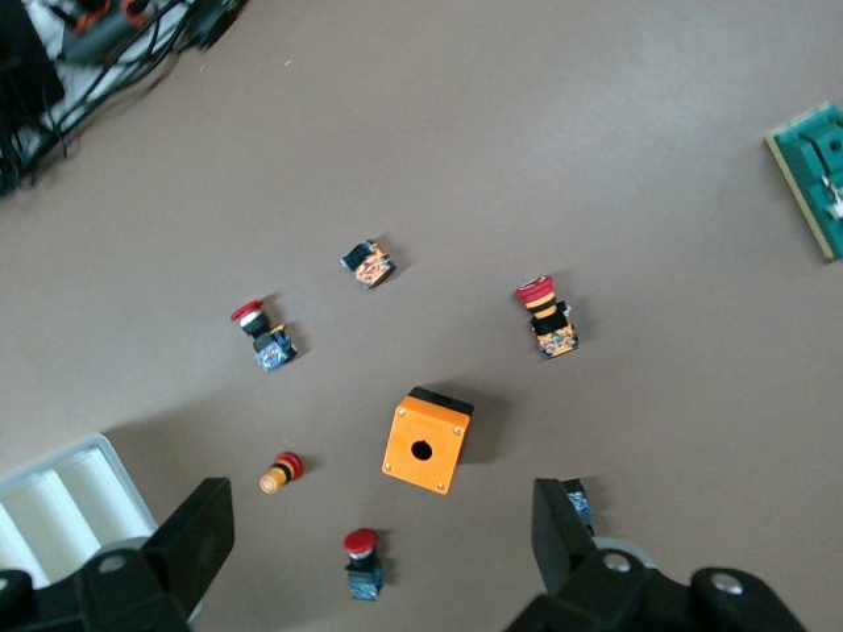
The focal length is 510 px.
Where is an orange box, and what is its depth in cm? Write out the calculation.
Pixel: (428, 441)
Endpoints: (411, 484), (439, 393)
Span in pixels = sqrt((439 - 411)**2 + (484 - 393)**2) = 95 px
Real span ~ 9.8 cm
Depth = focal length * real span / span in pixels = 510 * 9.8 / 95 = 52.6 cm
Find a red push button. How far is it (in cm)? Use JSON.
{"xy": [361, 561], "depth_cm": 60.5}
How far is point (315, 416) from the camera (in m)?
0.606
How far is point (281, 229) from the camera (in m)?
0.567
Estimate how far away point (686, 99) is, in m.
0.444
